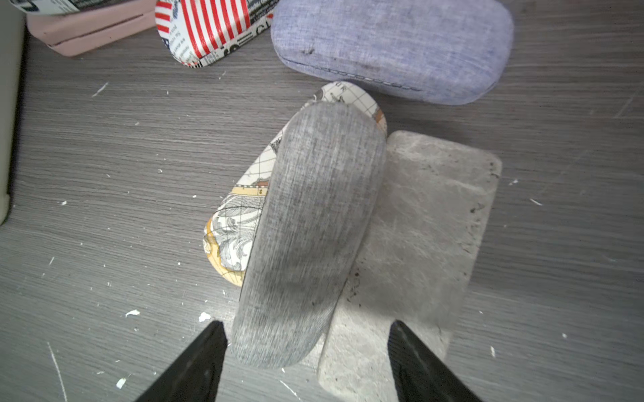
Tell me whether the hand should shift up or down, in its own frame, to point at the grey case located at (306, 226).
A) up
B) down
A) up
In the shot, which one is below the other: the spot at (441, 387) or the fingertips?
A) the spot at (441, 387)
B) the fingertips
A) the spot at (441, 387)
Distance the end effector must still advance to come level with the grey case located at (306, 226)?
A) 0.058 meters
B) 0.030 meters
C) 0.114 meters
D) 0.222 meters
B) 0.030 meters
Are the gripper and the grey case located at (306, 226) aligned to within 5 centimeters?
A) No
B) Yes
B) Yes
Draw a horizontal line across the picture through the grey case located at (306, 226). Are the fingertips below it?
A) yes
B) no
A) yes
